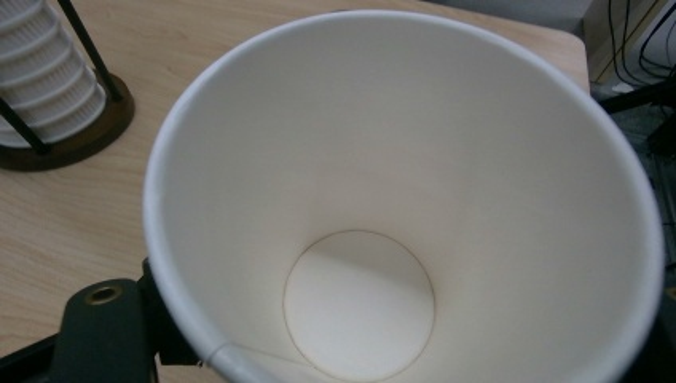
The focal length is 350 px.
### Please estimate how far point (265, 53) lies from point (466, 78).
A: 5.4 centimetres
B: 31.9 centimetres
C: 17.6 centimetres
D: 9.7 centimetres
A

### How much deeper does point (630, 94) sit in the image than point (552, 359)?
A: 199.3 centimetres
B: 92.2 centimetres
B

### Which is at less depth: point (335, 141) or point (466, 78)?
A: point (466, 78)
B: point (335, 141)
A

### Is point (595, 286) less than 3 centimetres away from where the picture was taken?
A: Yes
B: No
B

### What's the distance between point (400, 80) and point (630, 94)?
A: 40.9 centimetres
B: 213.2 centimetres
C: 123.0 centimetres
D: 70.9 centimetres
C

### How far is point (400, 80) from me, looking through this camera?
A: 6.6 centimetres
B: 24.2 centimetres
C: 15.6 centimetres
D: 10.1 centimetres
D

